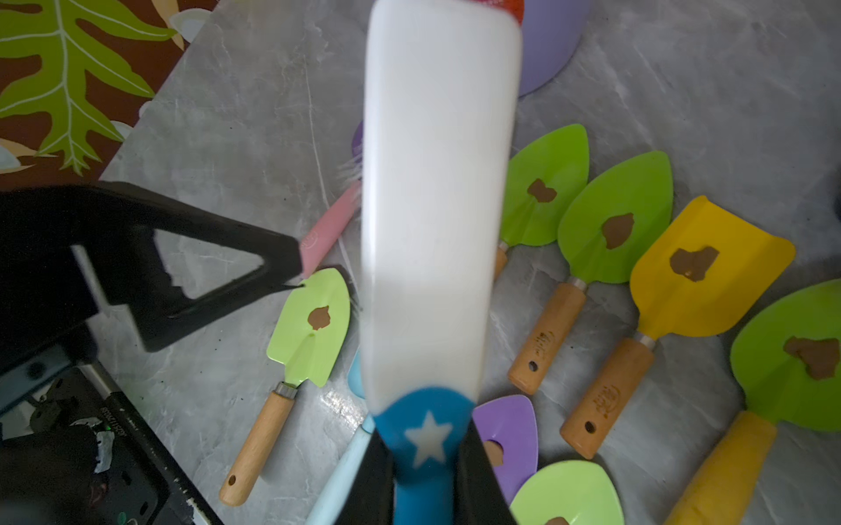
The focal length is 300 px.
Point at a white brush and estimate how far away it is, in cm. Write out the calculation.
Location: (436, 205)
Endpoints: (361, 257), (493, 264)
Size in the image = √((493 - 361)² + (264 - 257)²) = 132 px
Actual size ≈ 3.0 cm
Depth = focal length × actual size / size in the image = 300 × 3.0 / 132 = 6.8 cm
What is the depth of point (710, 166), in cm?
23.3
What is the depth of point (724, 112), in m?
0.239
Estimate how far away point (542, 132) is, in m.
0.271
